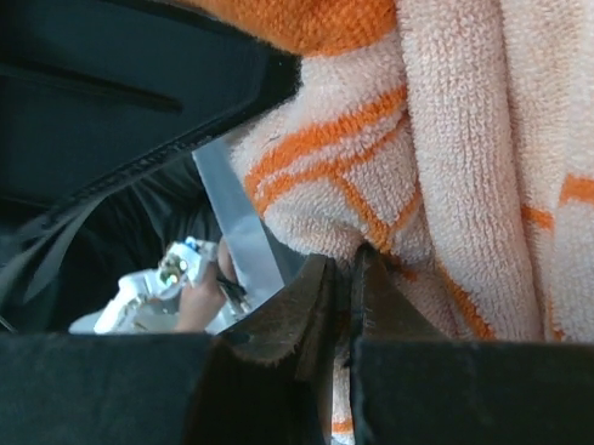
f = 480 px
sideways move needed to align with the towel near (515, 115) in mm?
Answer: right by 39 millimetres
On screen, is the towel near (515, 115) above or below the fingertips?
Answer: above
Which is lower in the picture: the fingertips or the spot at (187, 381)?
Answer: the spot at (187, 381)
